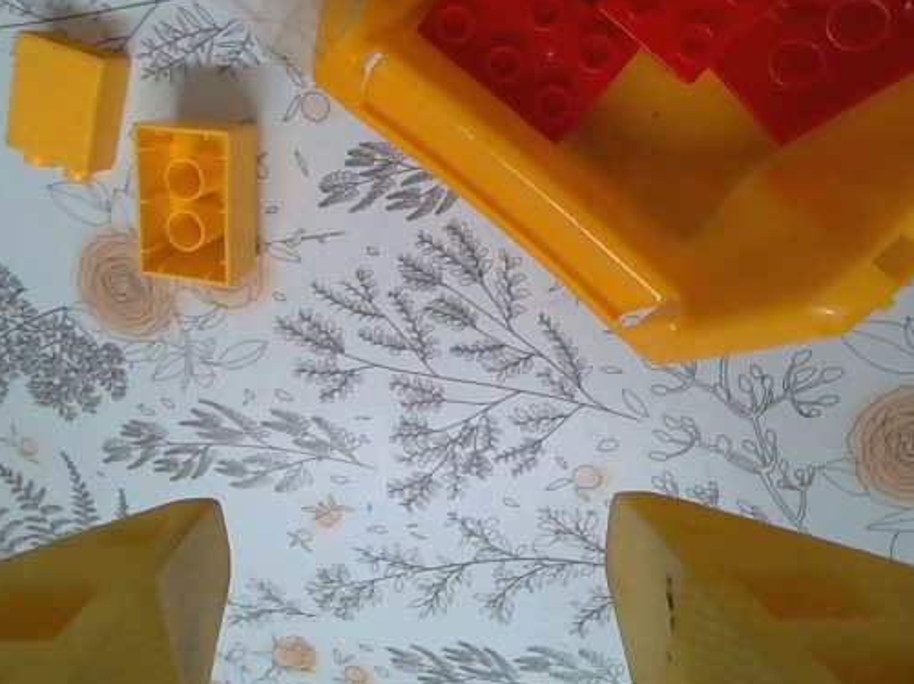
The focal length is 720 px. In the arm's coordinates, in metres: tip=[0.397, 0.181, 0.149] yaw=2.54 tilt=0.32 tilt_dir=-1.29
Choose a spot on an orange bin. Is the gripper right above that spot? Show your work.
Orange bin: pixel (531, 194)
Going straight down, the gripper lands at: (520, 272)
Gap right in the image ~ 0.007 m
Gap up in the image ~ 0.031 m
Image right, in the arm's axes = (cos(yaw), sin(yaw)) = (cos(2.54), sin(2.54)) = (-0.824, 0.566)
Image up, in the arm's axes = (-sin(yaw), cos(yaw)) = (-0.566, -0.824)
Move = gap right * image right + gap up * image up = 0.007 * (-0.824, 0.566) + 0.031 * (-0.566, -0.824) = (-0.023, -0.022) m
New position = tip + move = (0.397, 0.181) + (-0.023, -0.022) = (0.374, 0.159) m
Length of the move = sqrt((-0.023)**2 + (-0.022)**2) = 0.032 m
Lined up (within 0.02 m)? 0.032 >= 0.02, so no
